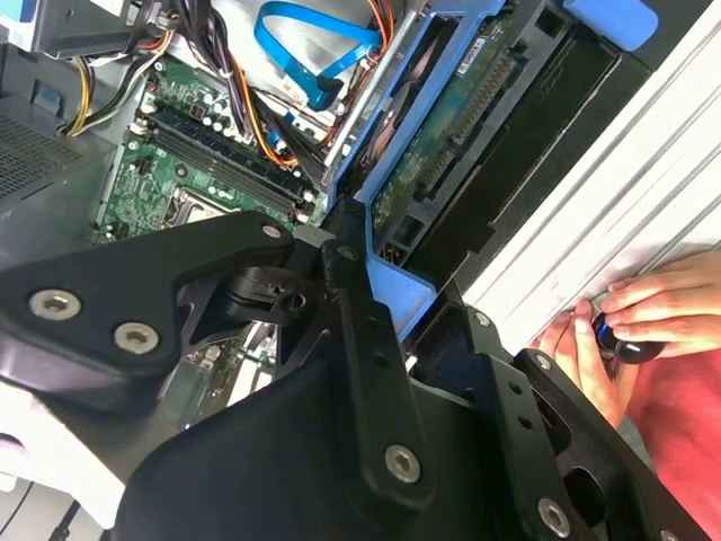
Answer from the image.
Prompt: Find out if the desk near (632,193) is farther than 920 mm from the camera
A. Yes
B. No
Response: B

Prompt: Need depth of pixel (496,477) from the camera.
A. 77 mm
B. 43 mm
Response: A

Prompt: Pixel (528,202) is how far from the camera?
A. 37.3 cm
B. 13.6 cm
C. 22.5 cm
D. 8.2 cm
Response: C

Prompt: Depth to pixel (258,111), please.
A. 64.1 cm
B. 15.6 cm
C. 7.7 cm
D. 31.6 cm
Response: D

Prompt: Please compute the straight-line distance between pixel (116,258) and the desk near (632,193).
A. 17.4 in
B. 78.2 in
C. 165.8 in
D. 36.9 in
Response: A

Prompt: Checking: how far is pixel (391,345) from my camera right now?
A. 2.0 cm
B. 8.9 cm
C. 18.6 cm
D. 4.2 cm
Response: B

